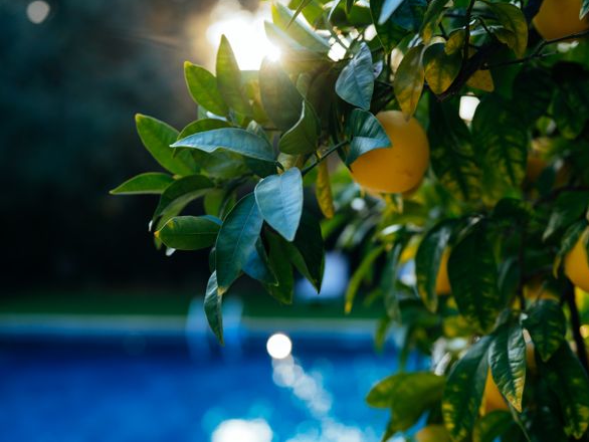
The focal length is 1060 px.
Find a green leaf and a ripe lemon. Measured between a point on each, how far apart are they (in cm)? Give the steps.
Green leaf: at (475, 279), depth ≈ 96.3 cm
Ripe lemon: at (394, 158), depth ≈ 87.6 cm
Offset across the image ≈ 13.2 cm
Depth offset = 96.3 - 87.6 = 8.7 cm
Total distance = √(offset across the image² + depth offset²) = √(13.2² + 8.7²) = 15.8 cm
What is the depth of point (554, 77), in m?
1.005
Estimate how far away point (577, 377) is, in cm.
92.2
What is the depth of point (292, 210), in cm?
72.0
